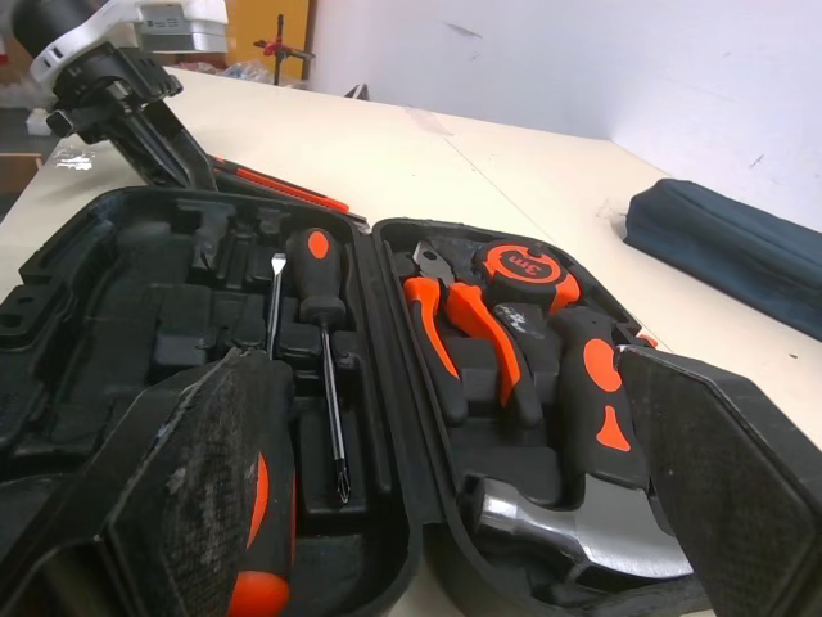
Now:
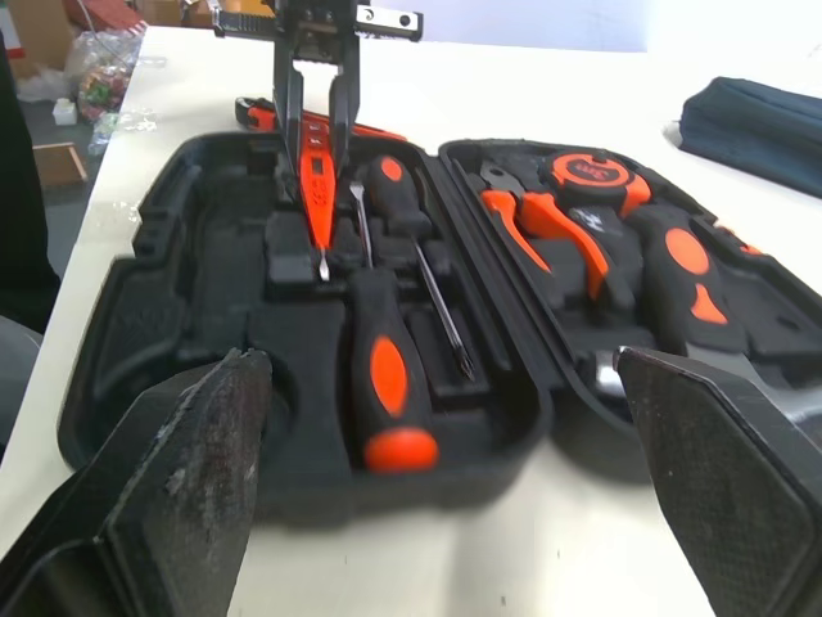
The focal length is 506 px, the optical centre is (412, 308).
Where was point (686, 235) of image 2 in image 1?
[605, 347]
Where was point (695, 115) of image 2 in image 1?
[640, 211]
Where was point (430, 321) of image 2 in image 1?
[322, 424]
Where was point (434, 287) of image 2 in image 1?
[332, 386]
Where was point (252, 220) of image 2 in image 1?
[161, 285]
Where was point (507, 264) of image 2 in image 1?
[414, 366]
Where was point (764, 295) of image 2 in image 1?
hidden
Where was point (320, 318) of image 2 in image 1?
hidden
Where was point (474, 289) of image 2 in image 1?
[373, 392]
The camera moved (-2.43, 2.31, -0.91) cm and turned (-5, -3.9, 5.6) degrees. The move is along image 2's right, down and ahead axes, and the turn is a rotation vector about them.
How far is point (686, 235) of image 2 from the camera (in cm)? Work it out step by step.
Match in image 1: (605, 347)
Lens distortion: small
With the camera's turn undone = (605, 347) rotated by (5, 3.9, -5.6) degrees = (646, 282)
Shift in y = 282 − 235 = 47 px
Pixels from centre = 282 − 308 = -26 px
Depth = (focal length × move down − pixels from centre × move ahead) / shift = (506 × 2.31 − (-26) × (-0.91)) / 47 = (1168.86 − 23.66) / 47 = 1145.2 / 47 = 24.4 cm
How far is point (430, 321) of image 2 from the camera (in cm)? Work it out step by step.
Match in image 1: (322, 424)
Lens distortion: small
With the camera's turn undone = (322, 424) rotated by (5, 3.9, -5.6) degrees = (368, 384)
Shift in y = 384 − 321 = 63 px
Pixels from centre = 384 − 308 = 76 px
Depth = (focal length × move down − pixels from centre × move ahead) / shift = (506 × 2.31 − 76 × (-0.91)) / 63 = (1168.86 − (-69.16)) / 63 = 1238.02 / 63 = 19.7 cm
